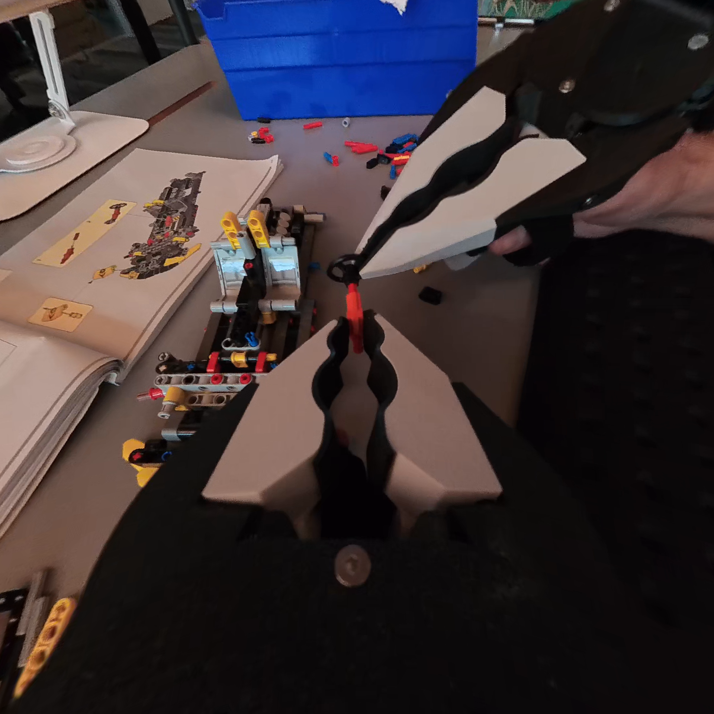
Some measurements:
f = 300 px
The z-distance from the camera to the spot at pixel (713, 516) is 12.5 centimeters.
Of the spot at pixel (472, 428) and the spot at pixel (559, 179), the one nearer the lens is the spot at pixel (472, 428).
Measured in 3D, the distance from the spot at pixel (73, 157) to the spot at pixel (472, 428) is 52.8 centimeters.
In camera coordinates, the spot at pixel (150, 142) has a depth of 37.3 centimeters.
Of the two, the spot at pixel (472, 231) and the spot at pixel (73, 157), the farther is the spot at pixel (73, 157).
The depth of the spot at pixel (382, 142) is 34.3 centimeters.
